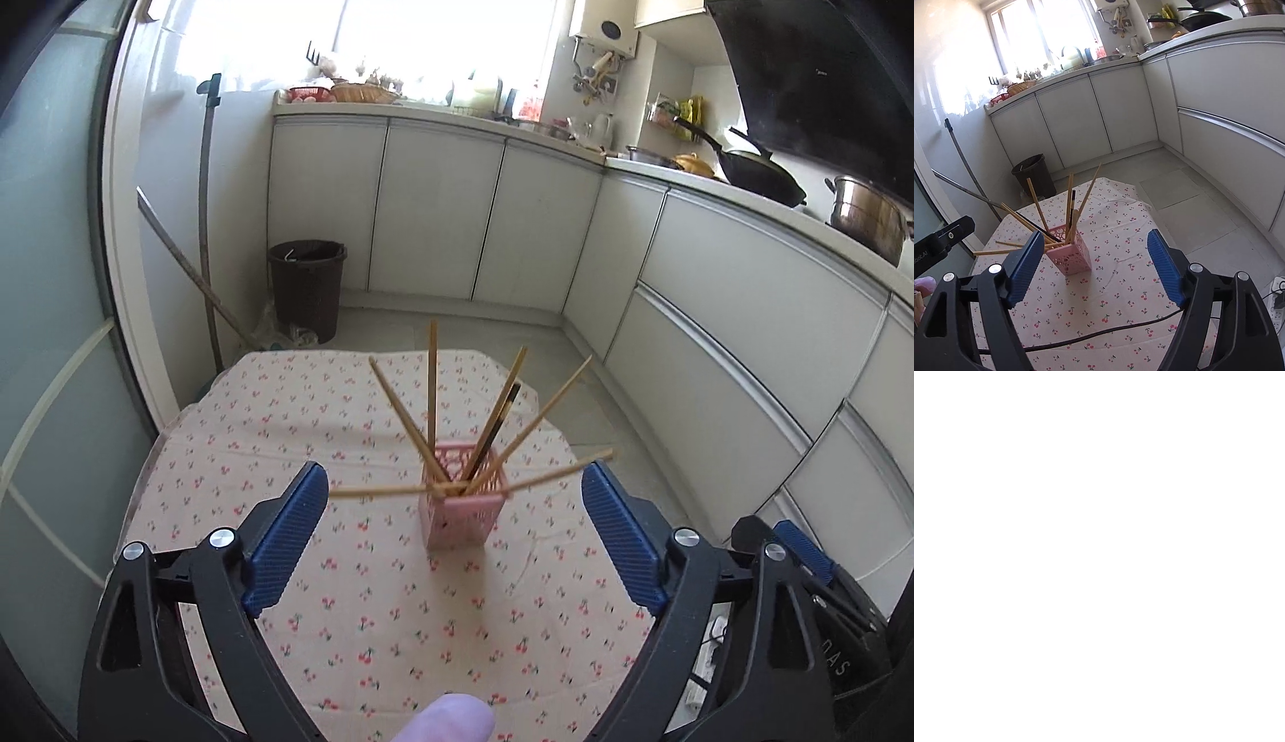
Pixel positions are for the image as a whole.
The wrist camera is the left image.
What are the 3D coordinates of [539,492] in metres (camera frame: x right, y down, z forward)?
(0.111, 0.161, 0.447)

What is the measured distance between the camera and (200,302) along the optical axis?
0.676 meters

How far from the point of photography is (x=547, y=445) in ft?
1.730

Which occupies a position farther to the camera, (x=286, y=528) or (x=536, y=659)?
(x=536, y=659)

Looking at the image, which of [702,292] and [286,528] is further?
[702,292]

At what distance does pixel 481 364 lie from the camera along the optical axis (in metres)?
0.668

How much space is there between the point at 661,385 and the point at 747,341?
0.312 meters

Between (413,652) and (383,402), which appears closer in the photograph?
(413,652)

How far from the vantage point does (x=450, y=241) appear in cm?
121.7

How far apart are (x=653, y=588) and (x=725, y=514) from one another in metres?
0.826

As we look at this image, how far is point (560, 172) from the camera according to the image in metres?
1.100

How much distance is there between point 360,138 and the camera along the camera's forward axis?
3.096 ft

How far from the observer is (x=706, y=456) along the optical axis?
0.680m

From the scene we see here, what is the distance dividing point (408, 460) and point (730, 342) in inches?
29.09

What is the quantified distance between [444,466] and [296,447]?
213mm

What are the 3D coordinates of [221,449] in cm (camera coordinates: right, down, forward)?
(-32.1, 10.3, 39.5)

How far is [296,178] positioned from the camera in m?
0.983
